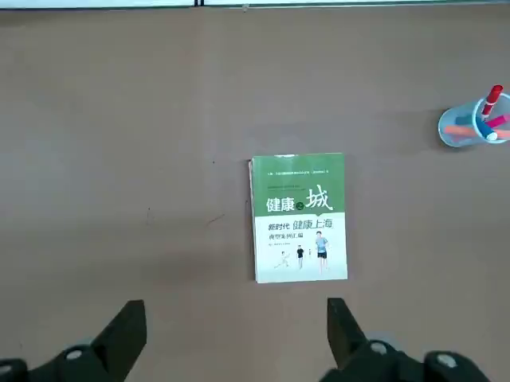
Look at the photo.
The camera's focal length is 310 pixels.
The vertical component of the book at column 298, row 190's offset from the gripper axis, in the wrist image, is 0.9 cm up.
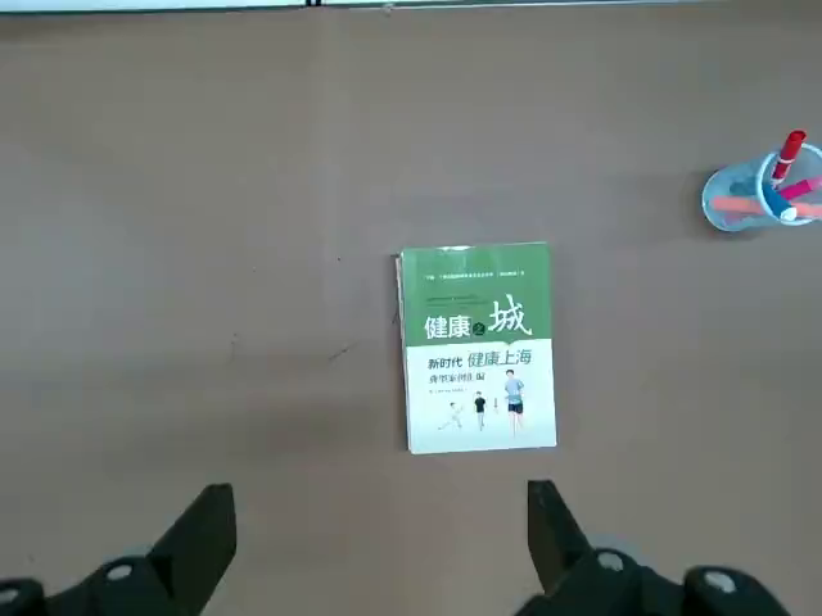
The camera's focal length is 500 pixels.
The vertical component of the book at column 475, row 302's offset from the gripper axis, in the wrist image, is 1.5 cm up.
